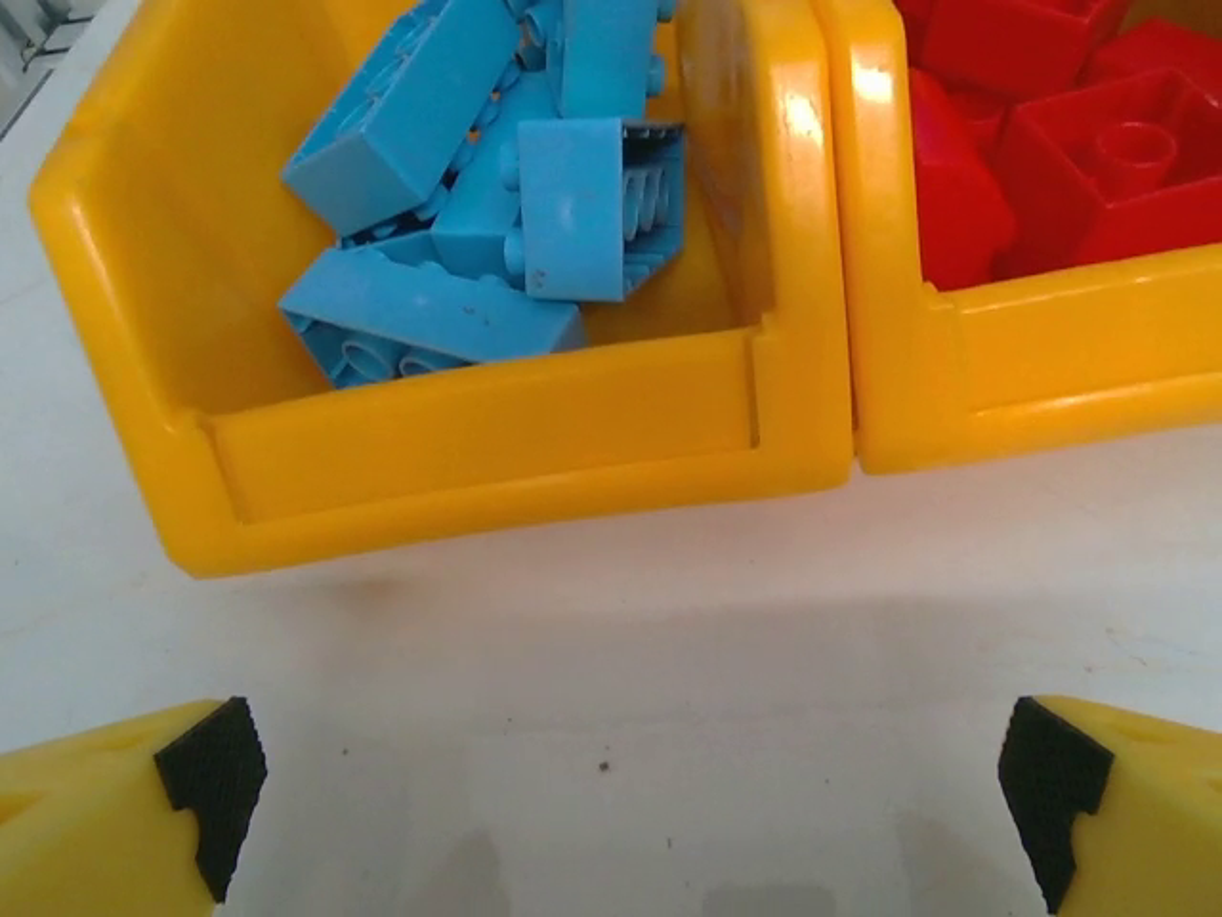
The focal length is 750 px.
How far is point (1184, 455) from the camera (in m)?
0.146
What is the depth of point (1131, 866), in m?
0.071
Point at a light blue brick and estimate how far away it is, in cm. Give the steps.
Location: (600, 180)
Endpoints: (592, 298), (599, 119)
Size in the image = √((599 − 592)² + (298 − 119)²) = 179 px
Physical size ≈ 3.0 cm
Distance = focal length × physical size / size in the image = 750 × 3.0 / 179 = 12.6 cm
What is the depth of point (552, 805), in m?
0.128
